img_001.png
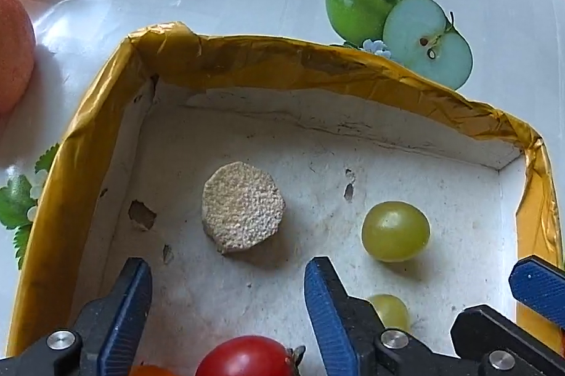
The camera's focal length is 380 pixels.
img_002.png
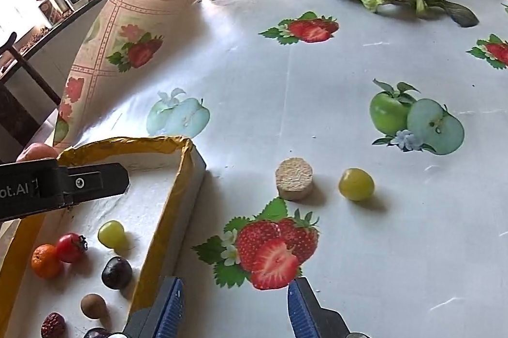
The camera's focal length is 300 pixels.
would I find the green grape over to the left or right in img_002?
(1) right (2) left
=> 2
